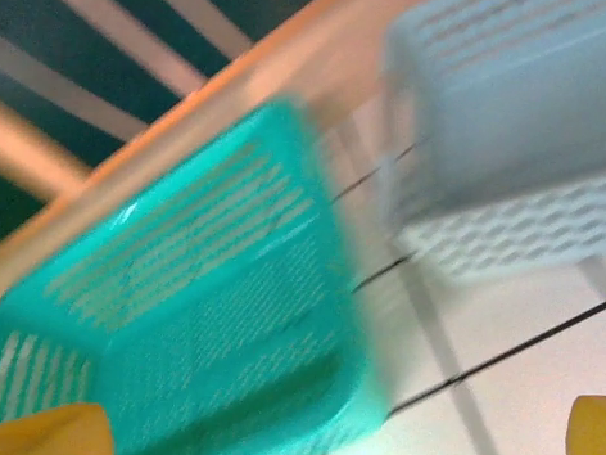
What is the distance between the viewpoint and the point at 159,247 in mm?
458

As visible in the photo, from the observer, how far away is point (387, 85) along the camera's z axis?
352 mm

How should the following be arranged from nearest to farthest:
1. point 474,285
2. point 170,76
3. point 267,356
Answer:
point 474,285 < point 267,356 < point 170,76

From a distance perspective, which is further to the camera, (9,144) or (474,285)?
(9,144)

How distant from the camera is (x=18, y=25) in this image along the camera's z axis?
40.5 cm

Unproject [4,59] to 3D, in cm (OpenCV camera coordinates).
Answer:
(-24.1, -13.5, 42.0)

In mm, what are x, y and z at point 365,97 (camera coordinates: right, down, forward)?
(61, -126, 494)

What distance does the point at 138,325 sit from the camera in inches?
19.77

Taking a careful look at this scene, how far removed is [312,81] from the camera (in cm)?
47.6

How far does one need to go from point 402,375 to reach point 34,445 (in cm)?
26.8

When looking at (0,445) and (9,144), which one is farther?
(9,144)

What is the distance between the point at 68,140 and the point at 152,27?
136 millimetres

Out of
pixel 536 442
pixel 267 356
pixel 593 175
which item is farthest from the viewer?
pixel 267 356

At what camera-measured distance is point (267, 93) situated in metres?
0.477

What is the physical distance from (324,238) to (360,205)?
15.8 centimetres

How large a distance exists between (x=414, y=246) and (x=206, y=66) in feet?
0.890

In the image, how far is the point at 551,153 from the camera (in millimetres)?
330

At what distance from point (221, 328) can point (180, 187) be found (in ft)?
0.406

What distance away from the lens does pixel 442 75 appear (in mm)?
405

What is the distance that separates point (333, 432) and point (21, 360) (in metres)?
0.329

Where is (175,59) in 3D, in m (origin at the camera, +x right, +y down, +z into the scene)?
(-0.109, -0.144, 0.443)

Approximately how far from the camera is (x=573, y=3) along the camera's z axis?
352mm

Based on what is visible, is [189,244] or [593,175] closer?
[593,175]
